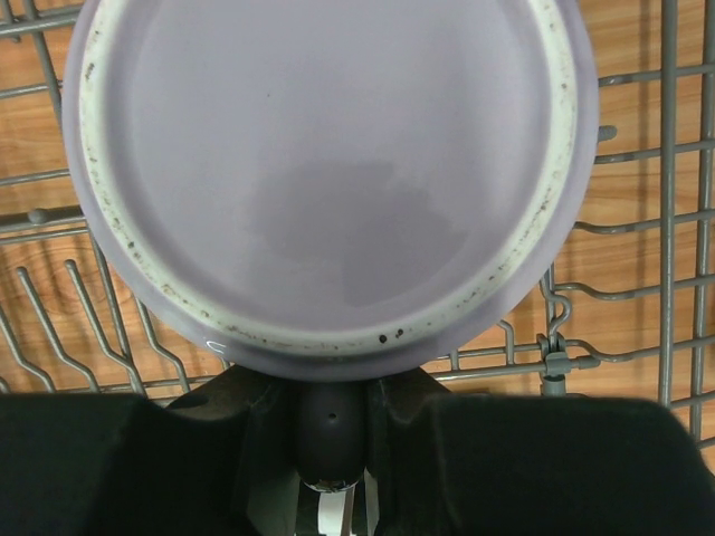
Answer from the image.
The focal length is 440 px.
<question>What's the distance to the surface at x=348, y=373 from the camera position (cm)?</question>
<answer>8.0 cm</answer>
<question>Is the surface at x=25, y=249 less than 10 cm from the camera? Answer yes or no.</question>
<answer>no</answer>
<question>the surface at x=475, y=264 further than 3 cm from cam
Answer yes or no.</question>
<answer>yes</answer>
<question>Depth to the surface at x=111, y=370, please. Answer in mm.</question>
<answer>274 mm</answer>
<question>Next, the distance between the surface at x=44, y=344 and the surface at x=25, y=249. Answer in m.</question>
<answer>0.062 m</answer>
